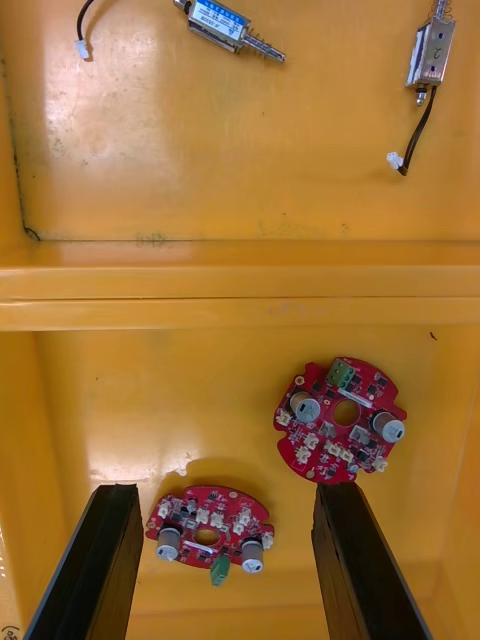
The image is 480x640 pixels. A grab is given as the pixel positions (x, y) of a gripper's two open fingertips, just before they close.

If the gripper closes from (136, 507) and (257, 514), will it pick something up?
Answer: No

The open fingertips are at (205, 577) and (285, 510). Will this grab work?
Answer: Yes

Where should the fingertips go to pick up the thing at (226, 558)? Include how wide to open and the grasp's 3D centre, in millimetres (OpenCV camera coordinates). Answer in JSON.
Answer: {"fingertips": [[205, 575], [284, 511]], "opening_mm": 84, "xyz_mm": [10, 180, 299]}

